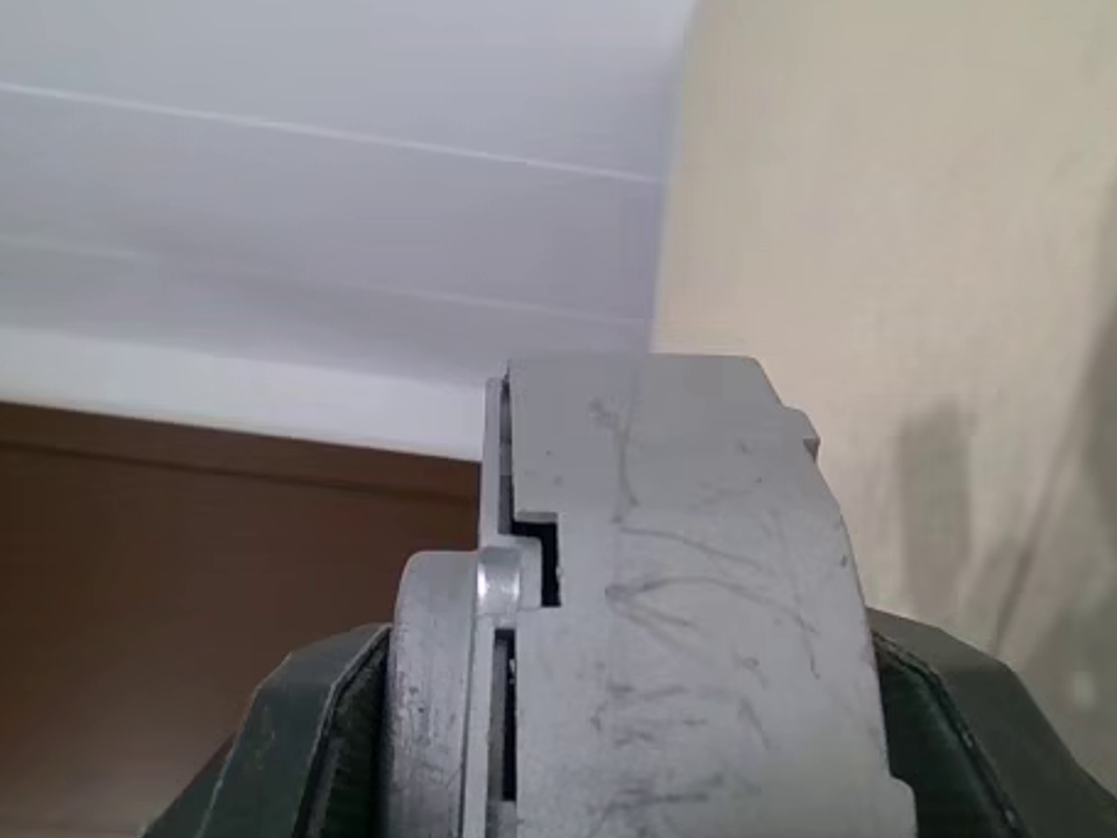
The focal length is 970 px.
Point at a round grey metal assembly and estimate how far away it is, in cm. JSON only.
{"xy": [650, 824], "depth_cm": 6.7}
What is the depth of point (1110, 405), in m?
0.166
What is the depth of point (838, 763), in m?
0.068
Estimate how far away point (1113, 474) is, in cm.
16.2
